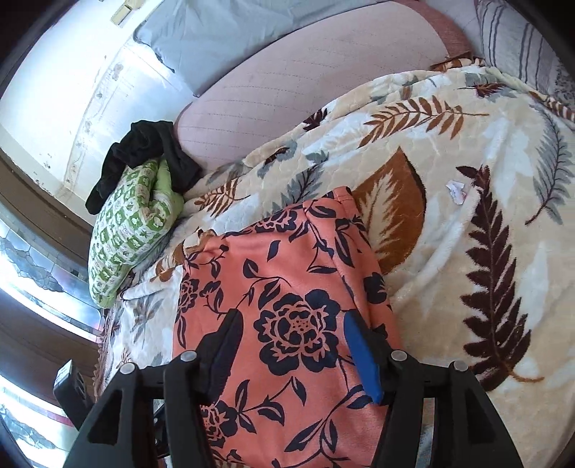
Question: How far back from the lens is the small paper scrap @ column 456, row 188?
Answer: Approx. 168 mm.

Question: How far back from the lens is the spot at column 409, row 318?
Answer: Approx. 154 mm.

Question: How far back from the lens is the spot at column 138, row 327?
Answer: Approx. 403 mm.

